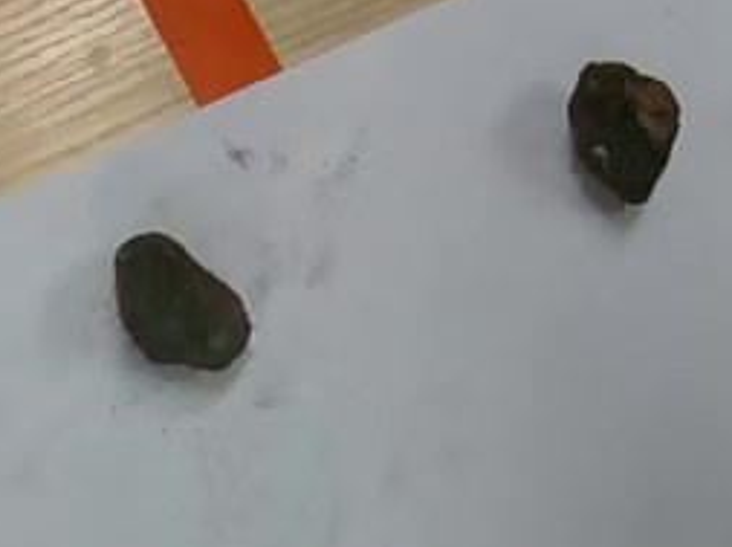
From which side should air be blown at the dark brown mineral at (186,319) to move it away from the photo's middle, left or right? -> right
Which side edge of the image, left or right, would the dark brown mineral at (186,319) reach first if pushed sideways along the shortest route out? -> left
